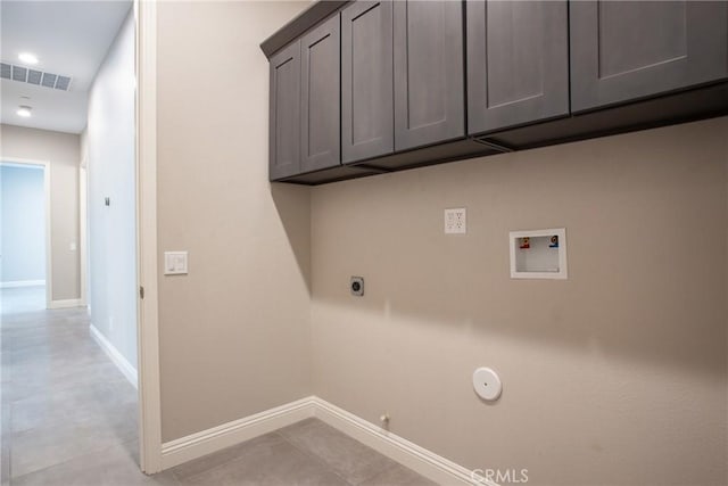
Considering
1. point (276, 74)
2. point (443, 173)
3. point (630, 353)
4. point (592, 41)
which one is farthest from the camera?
point (276, 74)

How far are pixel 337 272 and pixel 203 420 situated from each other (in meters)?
1.08

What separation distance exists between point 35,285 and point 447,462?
11.4m

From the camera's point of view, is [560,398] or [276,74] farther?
[276,74]

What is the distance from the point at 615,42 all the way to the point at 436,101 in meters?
0.58

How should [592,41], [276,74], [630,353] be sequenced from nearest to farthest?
[592,41], [630,353], [276,74]

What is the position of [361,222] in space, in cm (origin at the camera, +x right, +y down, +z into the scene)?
(-2, -12, 223)

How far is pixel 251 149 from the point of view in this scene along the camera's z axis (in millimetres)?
2281

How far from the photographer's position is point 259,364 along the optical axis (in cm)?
232

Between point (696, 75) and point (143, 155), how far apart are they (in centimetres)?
211

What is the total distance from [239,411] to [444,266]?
1430mm

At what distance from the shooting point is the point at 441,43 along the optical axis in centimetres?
144

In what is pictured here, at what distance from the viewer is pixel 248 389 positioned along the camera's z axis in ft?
7.45

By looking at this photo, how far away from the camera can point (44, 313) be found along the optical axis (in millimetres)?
5941

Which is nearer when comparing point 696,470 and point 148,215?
point 696,470

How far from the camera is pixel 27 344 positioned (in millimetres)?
4230

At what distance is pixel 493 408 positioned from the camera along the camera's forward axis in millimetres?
1655

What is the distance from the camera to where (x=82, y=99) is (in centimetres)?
500

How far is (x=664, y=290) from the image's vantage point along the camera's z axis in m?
1.23

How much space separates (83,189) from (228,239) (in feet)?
19.0

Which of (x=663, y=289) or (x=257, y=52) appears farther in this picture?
(x=257, y=52)

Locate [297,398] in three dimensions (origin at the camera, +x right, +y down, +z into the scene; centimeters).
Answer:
(-42, 99, 248)

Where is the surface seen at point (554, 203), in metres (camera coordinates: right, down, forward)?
(0.71, -0.15, 1.47)
